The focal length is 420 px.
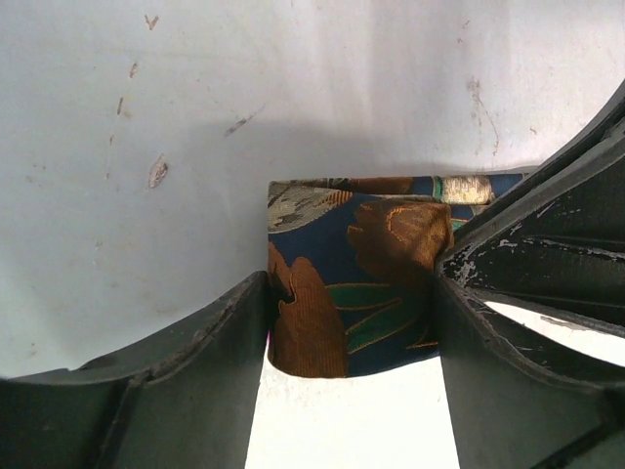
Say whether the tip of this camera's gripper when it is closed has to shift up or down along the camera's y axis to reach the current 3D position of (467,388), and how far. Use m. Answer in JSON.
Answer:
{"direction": "down", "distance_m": 0.020}

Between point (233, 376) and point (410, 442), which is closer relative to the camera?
point (233, 376)

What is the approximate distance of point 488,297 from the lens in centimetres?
13.7

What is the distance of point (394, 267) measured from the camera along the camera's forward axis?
13.3cm

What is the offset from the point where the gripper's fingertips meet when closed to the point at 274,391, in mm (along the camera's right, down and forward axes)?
(-27, 43, 16)

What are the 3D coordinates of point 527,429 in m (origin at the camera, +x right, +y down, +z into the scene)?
(0.035, 0.032, 0.065)

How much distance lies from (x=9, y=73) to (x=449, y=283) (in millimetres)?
132

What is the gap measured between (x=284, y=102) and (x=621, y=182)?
0.361 ft

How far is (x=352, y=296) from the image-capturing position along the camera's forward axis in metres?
0.130

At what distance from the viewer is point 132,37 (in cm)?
12.6

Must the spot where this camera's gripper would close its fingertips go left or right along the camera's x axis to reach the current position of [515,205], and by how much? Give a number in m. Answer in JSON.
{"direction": "right", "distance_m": 0.052}

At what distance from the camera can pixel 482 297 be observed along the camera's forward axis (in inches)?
5.42

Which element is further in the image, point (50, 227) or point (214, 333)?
point (50, 227)

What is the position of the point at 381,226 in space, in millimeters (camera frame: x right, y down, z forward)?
(22, -3, 132)

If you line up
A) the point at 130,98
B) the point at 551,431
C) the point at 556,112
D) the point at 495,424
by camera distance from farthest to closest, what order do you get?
the point at 556,112
the point at 130,98
the point at 495,424
the point at 551,431

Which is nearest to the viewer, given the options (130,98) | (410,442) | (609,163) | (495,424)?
(495,424)

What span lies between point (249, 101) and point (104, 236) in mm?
63

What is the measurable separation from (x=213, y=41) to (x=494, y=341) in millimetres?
121

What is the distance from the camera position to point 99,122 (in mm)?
125

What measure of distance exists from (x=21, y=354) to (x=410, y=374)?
155 millimetres

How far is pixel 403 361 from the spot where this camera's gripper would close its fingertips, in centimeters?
3.2

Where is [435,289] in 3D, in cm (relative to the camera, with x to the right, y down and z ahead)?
(4.1, 1.8, 13.7)

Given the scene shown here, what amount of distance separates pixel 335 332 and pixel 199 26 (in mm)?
104

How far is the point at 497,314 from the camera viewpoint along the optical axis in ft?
0.332

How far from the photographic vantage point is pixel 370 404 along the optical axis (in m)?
0.191

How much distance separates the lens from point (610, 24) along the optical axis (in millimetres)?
258

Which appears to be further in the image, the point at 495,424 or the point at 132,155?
the point at 132,155
